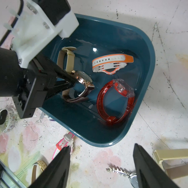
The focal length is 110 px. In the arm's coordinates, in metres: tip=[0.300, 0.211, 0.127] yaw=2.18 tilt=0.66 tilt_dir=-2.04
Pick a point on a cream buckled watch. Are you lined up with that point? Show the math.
Cream buckled watch: at (184, 161)
Going straight down, the gripper lands at: (113, 137)
Error right in the picture ≈ 0.097 m
Error up in the picture ≈ -0.041 m
Picture right, in the arm's axes = (cos(yaw), sin(yaw)) = (cos(2.18), sin(2.18)) = (-0.572, 0.820)
Picture up, in the arm's axes = (-sin(yaw), cos(yaw)) = (-0.820, -0.572)
Move = error right × picture right + error up × picture up = 0.097 × (-0.572, 0.820) + (-0.041) × (-0.820, -0.572) = (-0.022, 0.103) m
Target = tip + move = (0.300, 0.211) + (-0.022, 0.103) = (0.278, 0.314) m
Length of the move = √((-0.022)² + 0.103²) = 0.105 m
Lined up (within 0.02 m)? 0.105 ≥ 0.02, so no
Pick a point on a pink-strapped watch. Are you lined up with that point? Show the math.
Pink-strapped watch: at (65, 141)
Going straight down, the gripper lands at: (113, 137)
Error right in the picture ≈ -0.107 m
Error up in the picture ≈ -0.029 m
Picture right, in the arm's axes = (cos(yaw), sin(yaw)) = (cos(2.18), sin(2.18)) = (-0.572, 0.820)
Picture up, in the arm's axes = (-sin(yaw), cos(yaw)) = (-0.820, -0.572)
Move = error right × picture right + error up × picture up = -0.107 × (-0.572, 0.820) + (-0.029) × (-0.820, -0.572) = (0.085, -0.071) m
Target = tip + move = (0.300, 0.211) + (0.085, -0.071) = (0.385, 0.140) m
Length of the move = √(0.085² + (-0.071)²) = 0.111 m
Lined up (within 0.02 m)? 0.111 ≥ 0.02, so no
